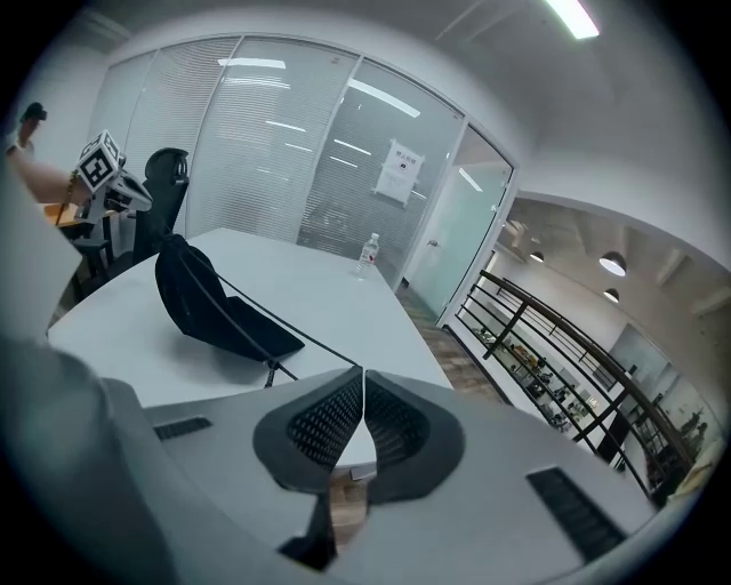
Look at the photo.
Prompt: So how far away from us is point (415,322) in this picture? In metres, please. Digits only.
Response: 2.15

Prompt: Point (415,322) is how far from point (419,294)? In metres, please. Digits only.
Response: 0.68

Prompt: Of the two, point (291,406) and point (419,294), which is closest to the camera?
Response: point (291,406)

